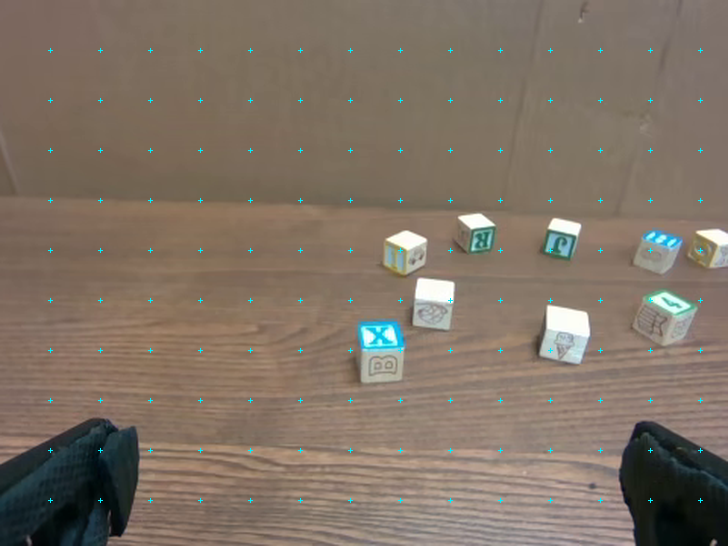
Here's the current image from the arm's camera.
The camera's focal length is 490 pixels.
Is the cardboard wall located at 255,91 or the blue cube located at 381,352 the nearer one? the blue cube
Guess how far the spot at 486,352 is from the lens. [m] 0.379 metres
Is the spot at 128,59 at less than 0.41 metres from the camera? no
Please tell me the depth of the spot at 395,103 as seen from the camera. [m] 0.566 metres
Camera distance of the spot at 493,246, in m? 0.535 metres
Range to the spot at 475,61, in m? 0.538 metres
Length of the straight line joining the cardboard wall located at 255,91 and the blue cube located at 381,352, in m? 0.380 metres
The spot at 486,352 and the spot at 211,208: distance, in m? 0.384 metres
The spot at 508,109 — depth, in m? 0.562 metres
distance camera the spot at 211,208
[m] 0.601 metres
